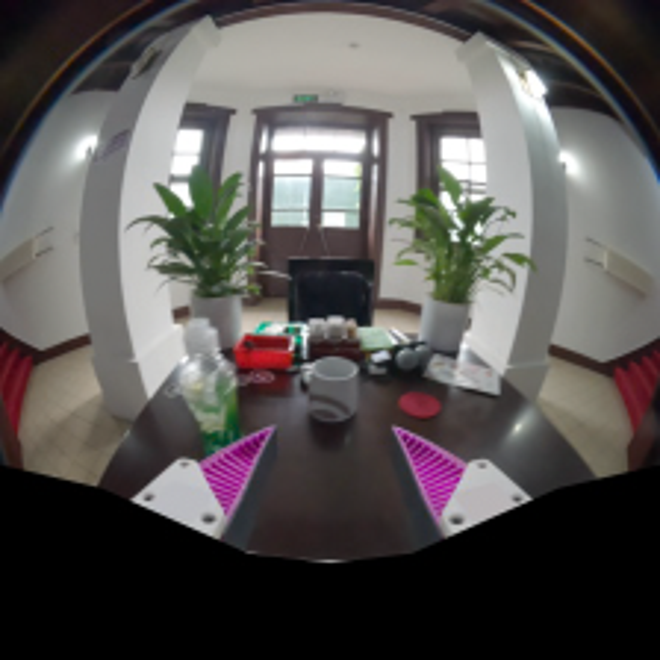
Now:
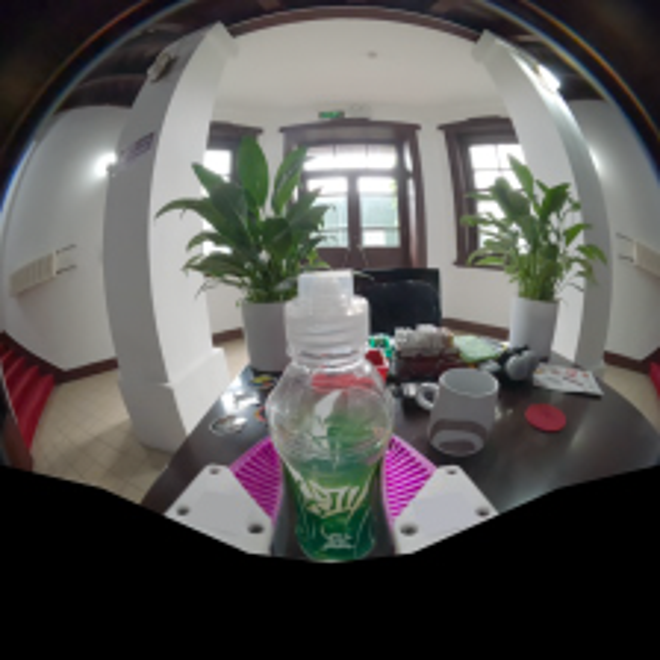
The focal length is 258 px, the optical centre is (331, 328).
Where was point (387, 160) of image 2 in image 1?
[355, 145]
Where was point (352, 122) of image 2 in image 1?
[324, 107]
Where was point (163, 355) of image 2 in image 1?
[130, 333]
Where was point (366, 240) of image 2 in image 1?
[326, 220]
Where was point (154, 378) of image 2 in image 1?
[122, 355]
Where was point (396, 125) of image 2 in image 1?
[368, 112]
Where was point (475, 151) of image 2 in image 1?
[446, 143]
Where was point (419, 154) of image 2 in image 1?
[388, 141]
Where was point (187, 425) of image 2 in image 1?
[150, 396]
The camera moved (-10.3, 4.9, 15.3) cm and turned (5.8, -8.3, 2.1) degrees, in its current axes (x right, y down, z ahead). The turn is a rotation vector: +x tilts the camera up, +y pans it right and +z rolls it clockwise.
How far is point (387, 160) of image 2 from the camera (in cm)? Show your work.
Same point in image 1: (355, 145)
Lens distortion: too large to triangulate
Depth by eye ≈ 319.1 cm
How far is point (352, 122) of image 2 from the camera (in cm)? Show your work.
Same point in image 1: (324, 107)
Lens distortion: too large to triangulate
Depth by eye ≈ 267.1 cm
